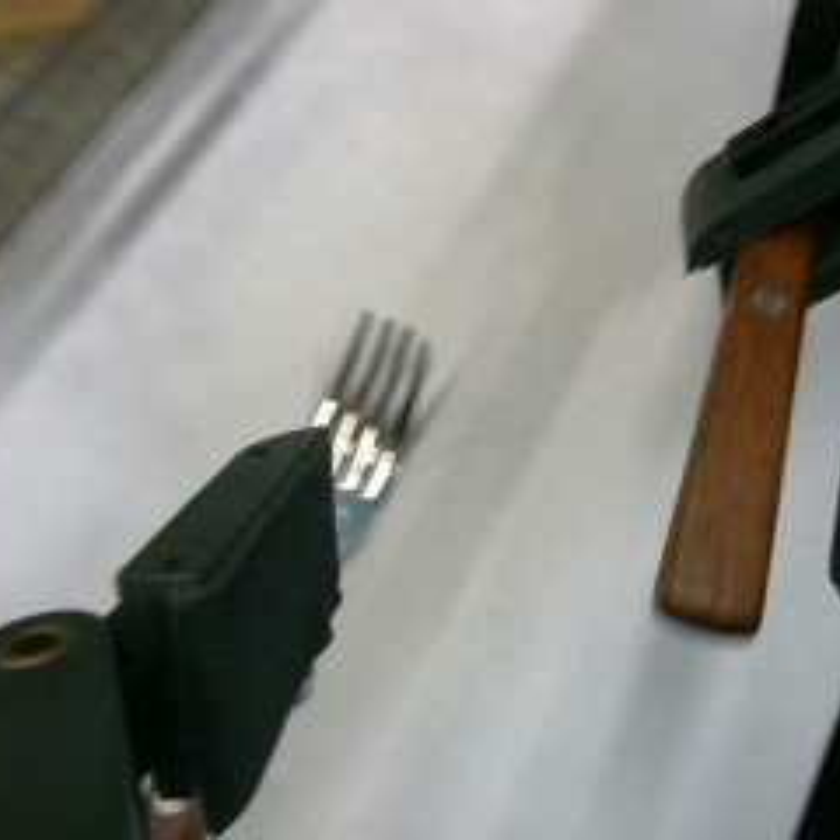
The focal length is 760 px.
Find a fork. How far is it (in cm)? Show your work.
Pixel: (365, 411)
Endpoints: (311, 424), (399, 447)
Apparent size = √((399 − 311)² + (447 − 424)²) = 91 px
Actual size ≈ 2.3 cm
Distance from the camera = focal length × actual size / apparent size = 760 × 2.3 / 91 = 19.2 cm
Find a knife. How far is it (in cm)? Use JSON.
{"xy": [747, 376], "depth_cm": 13.4}
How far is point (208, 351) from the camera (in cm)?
19.6
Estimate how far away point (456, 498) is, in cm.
19.4
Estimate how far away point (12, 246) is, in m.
0.196
